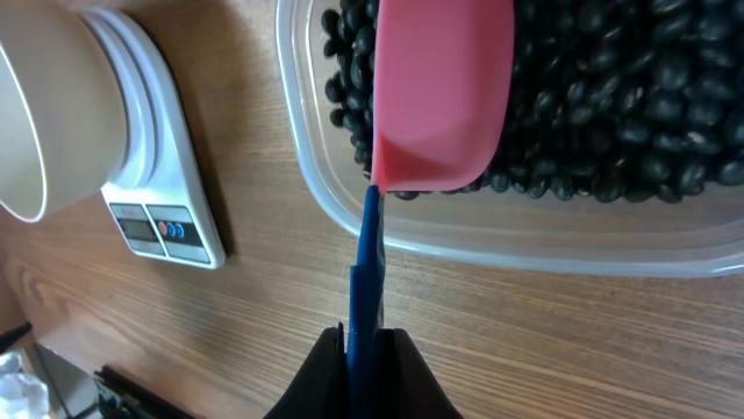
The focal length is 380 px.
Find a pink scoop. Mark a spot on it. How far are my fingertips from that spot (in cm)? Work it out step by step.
Where the fingertips would meet: at (367, 347), depth: about 9.5 cm
Pink scoop: at (445, 38), depth: about 10.5 cm
Forward = object depth - fingertip depth = 10.5 - 9.5 = 1.0 cm
Right of the fingertips: about 2.2 cm
Down from the fingertips: about -8.2 cm
Distance = sqrt(forward^2 + right^2 + down^2) = sqrt(1.0^2 + 2.2^2 + (-8.2)^2) = 8.5 cm
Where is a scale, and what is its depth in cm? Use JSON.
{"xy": [154, 193], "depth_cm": 32.2}
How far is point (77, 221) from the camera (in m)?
0.501
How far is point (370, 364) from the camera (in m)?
0.076
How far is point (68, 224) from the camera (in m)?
0.523
